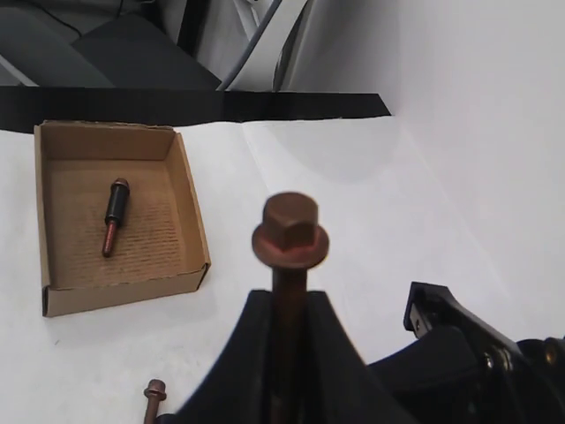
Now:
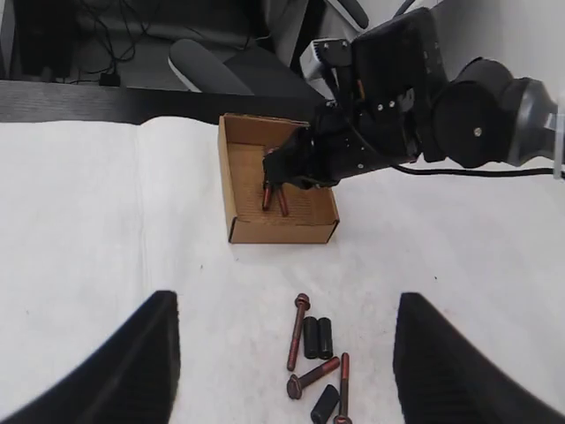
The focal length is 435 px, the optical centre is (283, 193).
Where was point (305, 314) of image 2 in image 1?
[159, 410]
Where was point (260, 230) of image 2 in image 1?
[90, 295]
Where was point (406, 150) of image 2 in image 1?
moved
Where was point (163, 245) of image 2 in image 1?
out of view
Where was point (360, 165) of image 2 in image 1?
moved
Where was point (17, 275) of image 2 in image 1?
out of view
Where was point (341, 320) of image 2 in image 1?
hidden
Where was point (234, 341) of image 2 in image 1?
out of view
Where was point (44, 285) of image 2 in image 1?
out of view
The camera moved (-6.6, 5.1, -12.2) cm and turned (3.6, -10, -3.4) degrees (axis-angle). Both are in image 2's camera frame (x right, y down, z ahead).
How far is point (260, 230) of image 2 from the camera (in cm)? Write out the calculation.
Same point in image 1: (90, 295)
Lens distortion: small
Corrected for the turn = (90, 295) rotated by (-3.6, 10, 3.4) degrees = (167, 308)
Disparity in x = 167 - 260 = -93 px
Pixels from centre = 167 - 283 = -116 px
Depth = (focal length * move right - pixels from centre * move ahead) / disparity = (435 * (-6.6) - (-116) * (-12.2)) / (-93) = (-2871 - 1415.2) / (-93) = -4286.2 / (-93) = 46.1 cm
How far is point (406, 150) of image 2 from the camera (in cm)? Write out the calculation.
Same point in image 1: it moved, so can't triangulate
Estimated depth: about 34.3 cm
